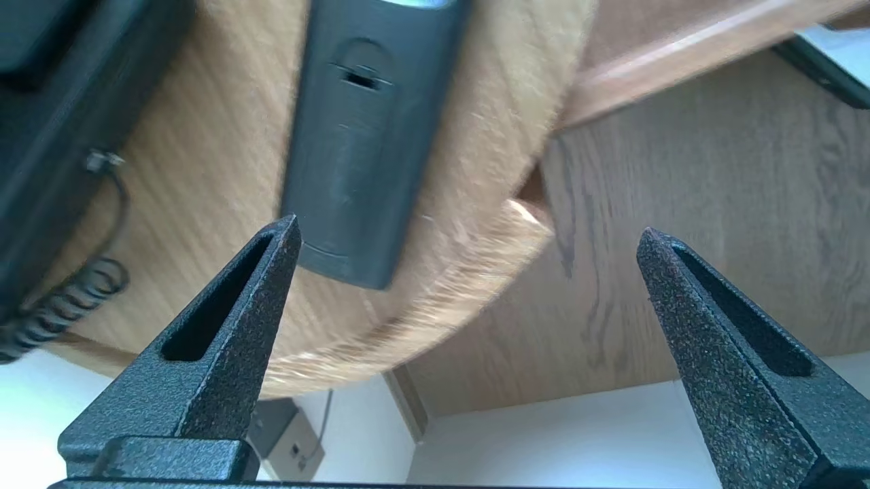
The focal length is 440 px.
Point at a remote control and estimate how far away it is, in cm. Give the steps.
Pixel: (359, 135)
Opposite edges: (295, 109), (429, 147)
Span in pixels = sqrt((429 - 295)**2 + (147 - 109)**2) = 139 px
Actual span ~ 4.6 cm
Depth = focal length * actual span / span in pixels = 440 * 4.6 / 139 = 14.6 cm
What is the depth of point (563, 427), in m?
0.872
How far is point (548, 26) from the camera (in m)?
0.141
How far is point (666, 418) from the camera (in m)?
0.804
